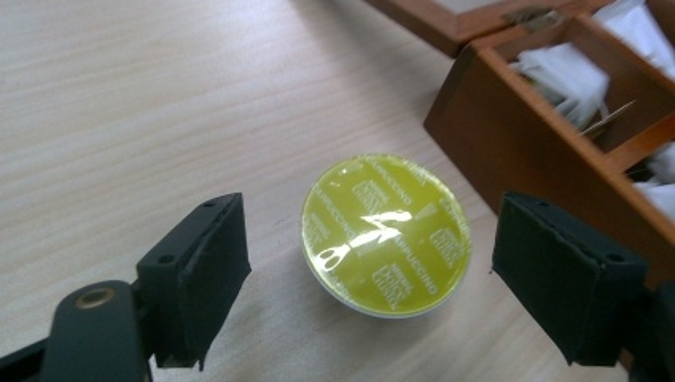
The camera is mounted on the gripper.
1. Let's figure out how wide the yellow-green foil lid marked cappuccino is. In m, please. Answer in JSON.
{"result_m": 0.052}
